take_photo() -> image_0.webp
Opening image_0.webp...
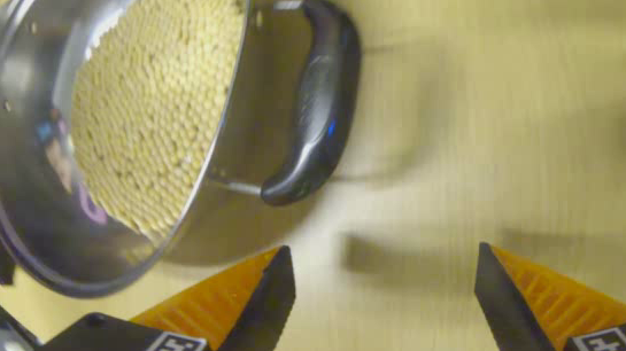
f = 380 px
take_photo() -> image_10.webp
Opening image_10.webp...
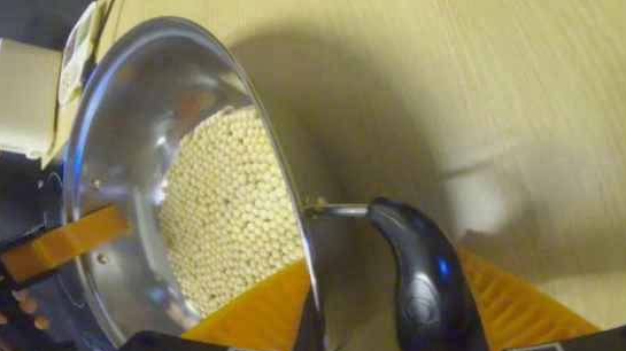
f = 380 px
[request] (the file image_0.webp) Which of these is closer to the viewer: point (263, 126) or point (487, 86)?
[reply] point (487, 86)
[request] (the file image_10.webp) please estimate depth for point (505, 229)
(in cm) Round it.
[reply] 14
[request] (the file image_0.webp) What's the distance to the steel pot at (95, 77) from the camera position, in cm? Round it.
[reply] 26
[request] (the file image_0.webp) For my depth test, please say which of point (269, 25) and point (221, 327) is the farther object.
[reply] point (269, 25)
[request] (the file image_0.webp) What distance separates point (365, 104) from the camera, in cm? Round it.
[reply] 18
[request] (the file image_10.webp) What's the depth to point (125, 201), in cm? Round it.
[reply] 30
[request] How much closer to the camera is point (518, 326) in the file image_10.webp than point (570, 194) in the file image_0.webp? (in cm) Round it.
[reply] 5
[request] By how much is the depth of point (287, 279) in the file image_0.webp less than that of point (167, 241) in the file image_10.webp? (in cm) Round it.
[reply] 14
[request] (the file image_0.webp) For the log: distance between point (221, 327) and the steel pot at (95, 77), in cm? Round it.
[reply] 26
